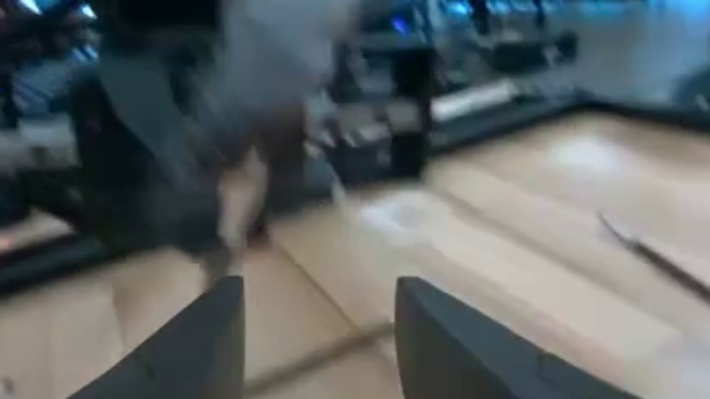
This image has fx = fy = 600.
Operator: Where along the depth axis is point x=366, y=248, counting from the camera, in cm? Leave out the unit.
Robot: 45.2
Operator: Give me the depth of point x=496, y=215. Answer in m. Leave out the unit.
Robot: 0.477
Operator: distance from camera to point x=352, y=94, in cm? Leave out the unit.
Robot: 22.5
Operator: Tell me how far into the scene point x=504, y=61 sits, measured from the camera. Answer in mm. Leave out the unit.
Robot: 4076
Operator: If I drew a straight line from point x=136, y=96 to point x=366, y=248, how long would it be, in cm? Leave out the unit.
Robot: 30.2
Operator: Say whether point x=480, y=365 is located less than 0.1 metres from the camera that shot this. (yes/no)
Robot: yes
